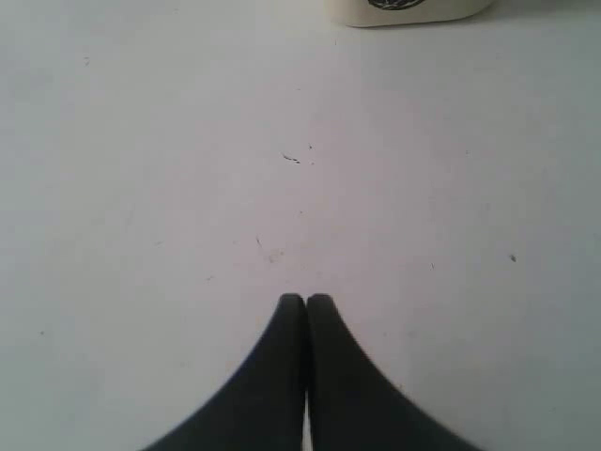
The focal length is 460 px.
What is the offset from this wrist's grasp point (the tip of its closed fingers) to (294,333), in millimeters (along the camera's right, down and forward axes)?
(-3, -6, -26)

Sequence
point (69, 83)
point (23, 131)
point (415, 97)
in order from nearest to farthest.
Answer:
1. point (415, 97)
2. point (23, 131)
3. point (69, 83)

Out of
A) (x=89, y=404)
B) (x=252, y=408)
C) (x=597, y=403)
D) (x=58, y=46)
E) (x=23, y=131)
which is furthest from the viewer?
(x=58, y=46)

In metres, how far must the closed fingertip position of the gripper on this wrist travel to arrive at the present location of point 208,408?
0.052

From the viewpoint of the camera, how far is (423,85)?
344mm

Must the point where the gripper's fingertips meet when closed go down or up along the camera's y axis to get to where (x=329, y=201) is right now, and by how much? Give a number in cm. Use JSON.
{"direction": "up", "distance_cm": 3.4}

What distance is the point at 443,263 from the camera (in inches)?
9.52

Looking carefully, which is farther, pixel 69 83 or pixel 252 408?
pixel 69 83

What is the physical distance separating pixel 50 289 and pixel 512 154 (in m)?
0.285

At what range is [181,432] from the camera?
0.206 feet

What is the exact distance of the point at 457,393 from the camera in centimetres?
20.0

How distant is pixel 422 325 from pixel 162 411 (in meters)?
0.126

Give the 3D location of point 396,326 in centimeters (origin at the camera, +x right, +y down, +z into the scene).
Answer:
(4.7, 5.9, 22.3)

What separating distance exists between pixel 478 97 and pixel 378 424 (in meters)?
0.305

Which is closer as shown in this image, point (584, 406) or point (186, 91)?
point (584, 406)

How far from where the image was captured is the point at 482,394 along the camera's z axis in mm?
198

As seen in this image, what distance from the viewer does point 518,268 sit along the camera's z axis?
0.234 metres

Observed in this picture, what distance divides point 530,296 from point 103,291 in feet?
0.732

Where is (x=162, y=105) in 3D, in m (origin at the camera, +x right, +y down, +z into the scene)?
(-0.109, -0.079, 0.373)

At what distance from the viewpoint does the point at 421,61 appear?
14.30 inches

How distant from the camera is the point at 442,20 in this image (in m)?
0.386

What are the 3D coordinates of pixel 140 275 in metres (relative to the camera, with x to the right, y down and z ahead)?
(-0.090, 0.040, 0.264)

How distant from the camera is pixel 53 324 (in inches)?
9.88

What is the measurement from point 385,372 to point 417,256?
0.065 m

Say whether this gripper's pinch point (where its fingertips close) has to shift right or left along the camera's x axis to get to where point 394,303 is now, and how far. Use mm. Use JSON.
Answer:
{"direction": "right", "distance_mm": 46}

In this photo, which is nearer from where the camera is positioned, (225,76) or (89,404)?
(89,404)

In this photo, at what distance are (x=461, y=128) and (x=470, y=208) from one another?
0.070 meters
